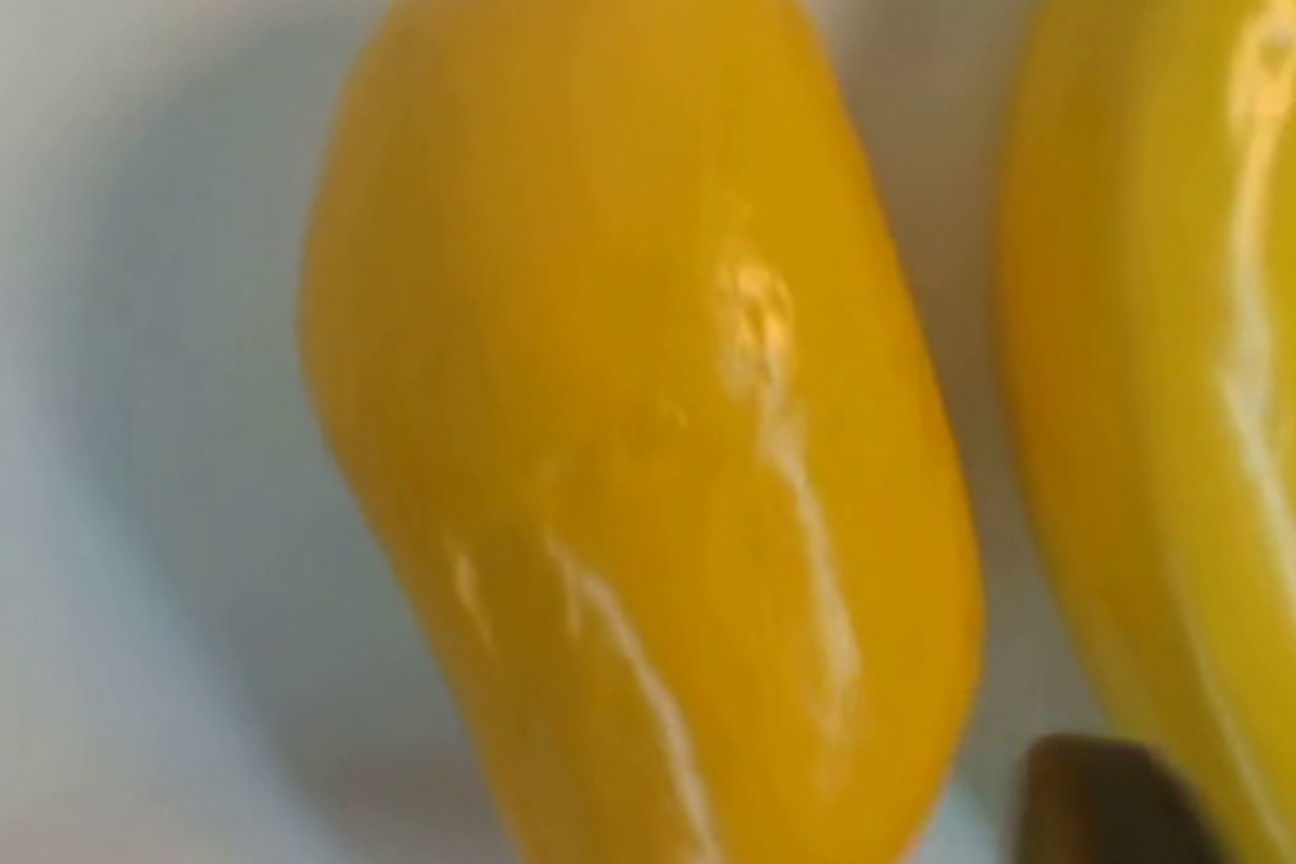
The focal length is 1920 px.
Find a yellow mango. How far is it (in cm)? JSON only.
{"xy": [624, 389], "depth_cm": 18.1}
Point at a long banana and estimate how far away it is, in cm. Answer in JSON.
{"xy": [1259, 636], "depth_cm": 22.0}
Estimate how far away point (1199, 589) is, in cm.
22.1
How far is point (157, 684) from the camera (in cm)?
24.8
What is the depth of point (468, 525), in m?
0.19
